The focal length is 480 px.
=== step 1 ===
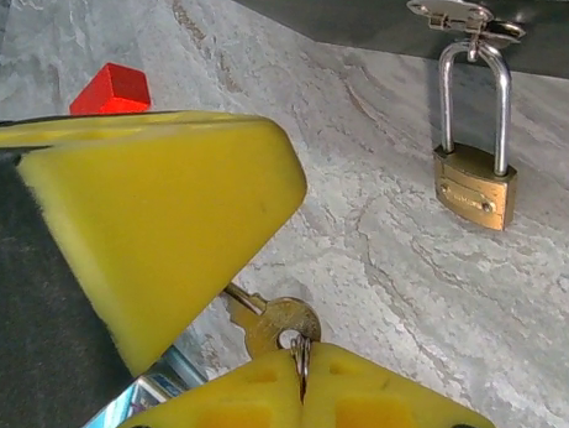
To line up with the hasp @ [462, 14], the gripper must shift right.
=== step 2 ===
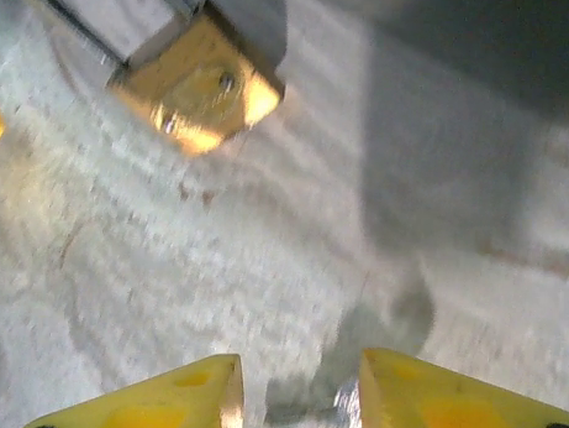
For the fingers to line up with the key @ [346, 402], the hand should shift 1 cm to the right.
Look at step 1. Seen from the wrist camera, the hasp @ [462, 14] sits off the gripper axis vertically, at 6 cm up.
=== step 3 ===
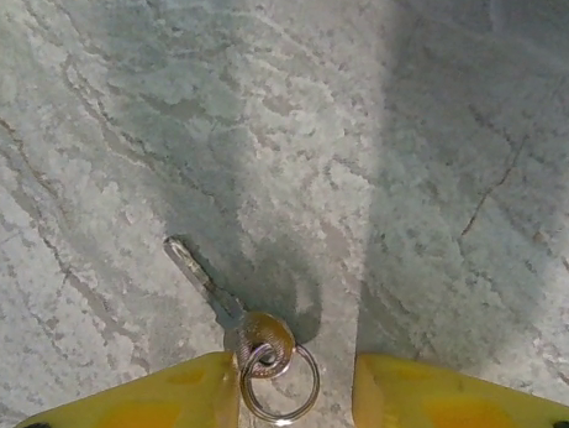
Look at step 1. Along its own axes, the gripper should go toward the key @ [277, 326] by 0 cm to the left and 1 cm up.
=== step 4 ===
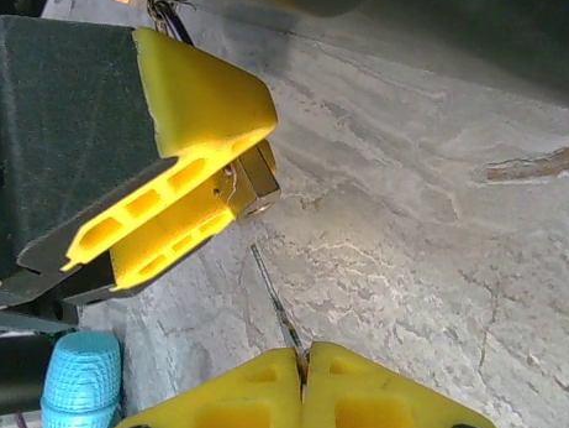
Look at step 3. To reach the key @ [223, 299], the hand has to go left.
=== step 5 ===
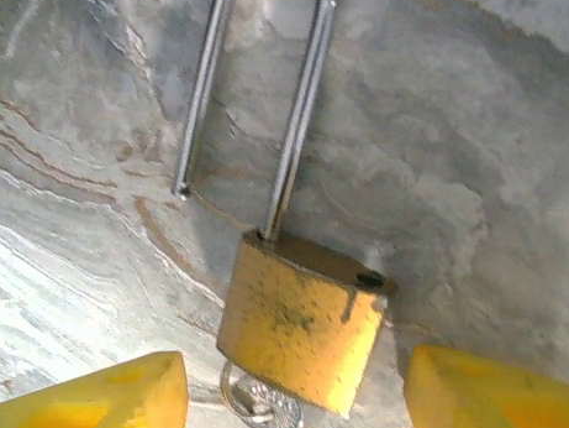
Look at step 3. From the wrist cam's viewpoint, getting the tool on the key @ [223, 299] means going up.
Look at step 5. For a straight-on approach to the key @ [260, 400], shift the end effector 1 cm to the left and 2 cm down.
